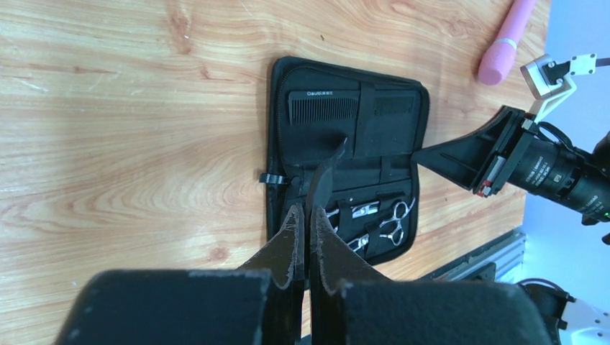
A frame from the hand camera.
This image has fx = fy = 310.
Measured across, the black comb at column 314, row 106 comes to 2.7 cm.
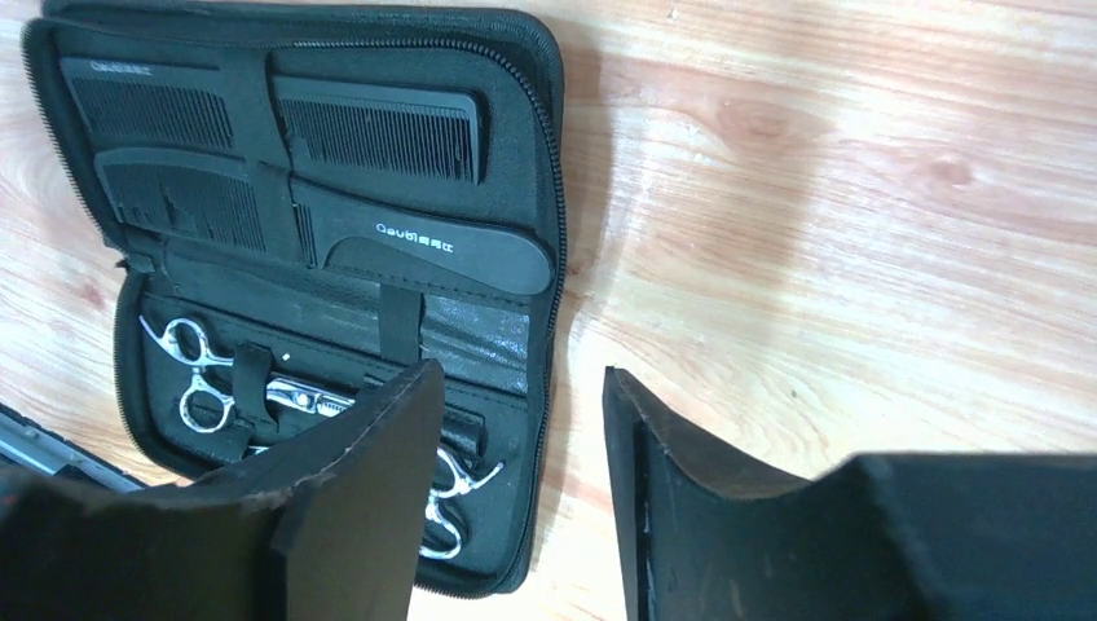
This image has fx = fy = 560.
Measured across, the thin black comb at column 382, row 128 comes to 2.6 cm.
